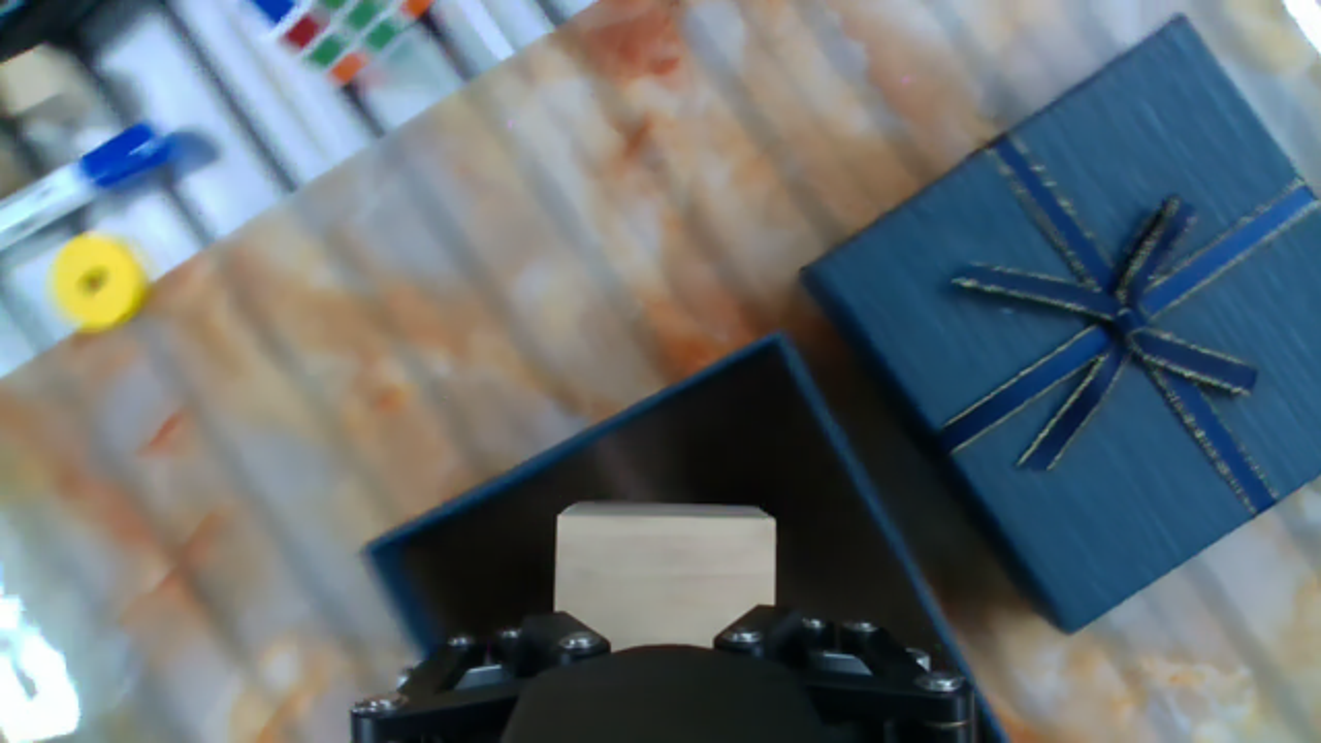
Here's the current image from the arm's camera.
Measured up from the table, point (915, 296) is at 3.3 centimeters.
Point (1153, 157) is 3.4 centimeters above the table.
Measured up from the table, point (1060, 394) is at 3.3 centimeters.
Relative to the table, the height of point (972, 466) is 3.3 centimeters.
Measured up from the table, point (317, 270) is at 0.0 centimeters.
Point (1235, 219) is 3.3 centimeters above the table.
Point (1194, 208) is 3.4 centimeters above the table.
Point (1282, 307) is 3.3 centimeters above the table.
